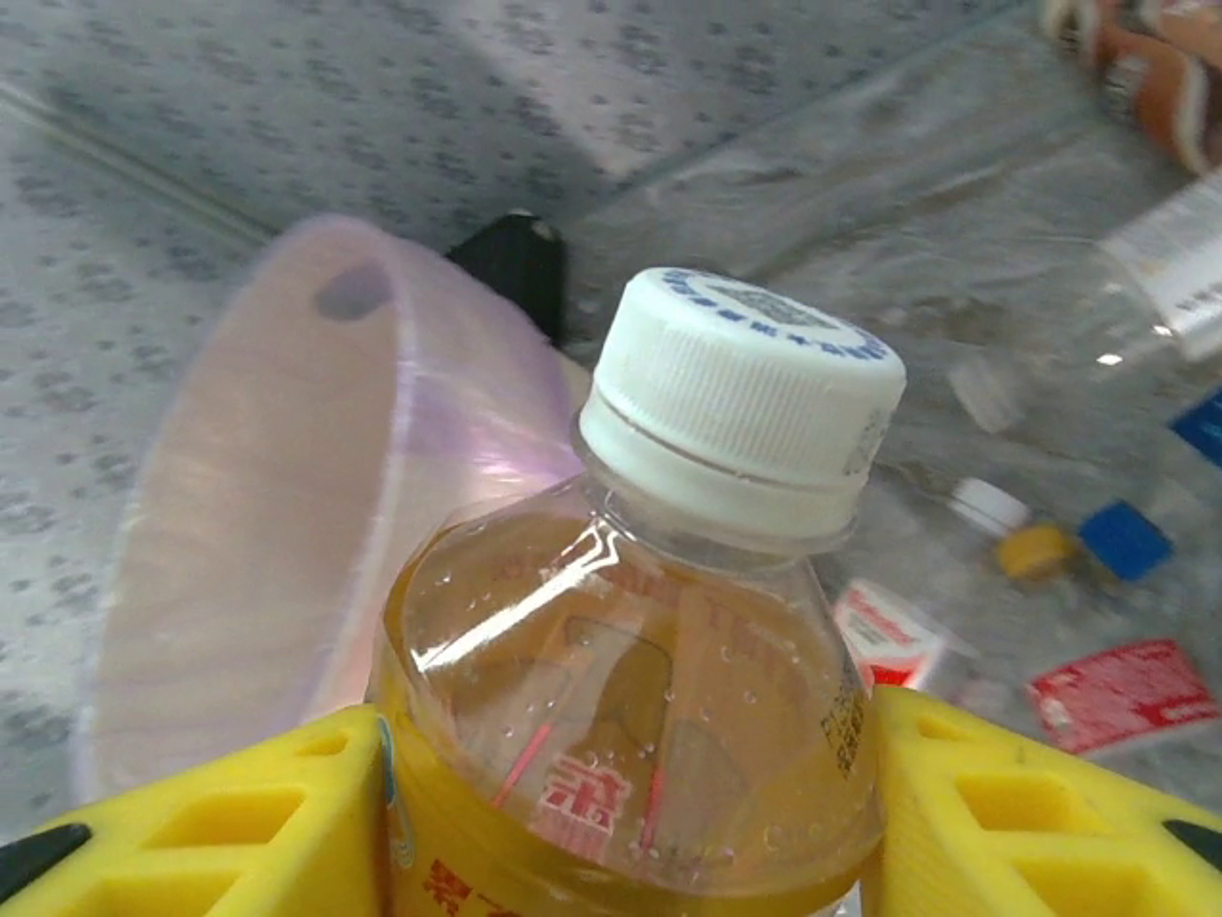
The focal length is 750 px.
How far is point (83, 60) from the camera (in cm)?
63.2
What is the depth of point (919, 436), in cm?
42.8
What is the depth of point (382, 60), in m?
0.596
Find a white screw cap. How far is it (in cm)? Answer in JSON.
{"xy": [739, 405], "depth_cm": 6.9}
